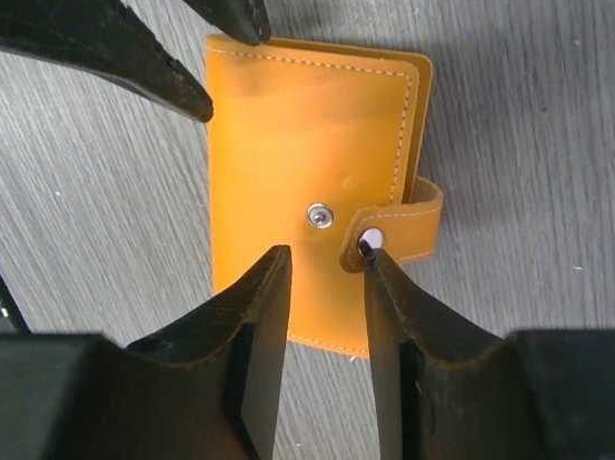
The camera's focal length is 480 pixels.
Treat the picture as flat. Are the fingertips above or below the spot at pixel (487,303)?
above
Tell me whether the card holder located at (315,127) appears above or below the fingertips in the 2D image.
above
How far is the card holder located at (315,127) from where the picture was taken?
0.145 m
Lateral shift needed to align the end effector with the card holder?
0.003 m to the left
